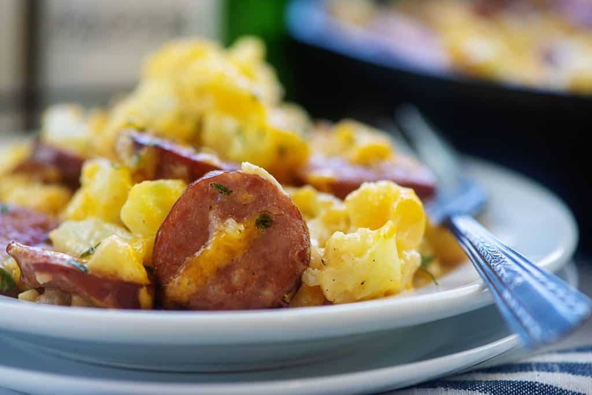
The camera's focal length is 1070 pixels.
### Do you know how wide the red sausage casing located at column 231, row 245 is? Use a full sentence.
The red sausage casing located at column 231, row 245 is roughly 3.3 centimeters across.

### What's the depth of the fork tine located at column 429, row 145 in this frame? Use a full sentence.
The distance from the camera to the fork tine located at column 429, row 145 is 37.8 centimeters.

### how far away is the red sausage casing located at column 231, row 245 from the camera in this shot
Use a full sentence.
Seen from the camera, the red sausage casing located at column 231, row 245 lies at a depth of 22.7 centimeters.

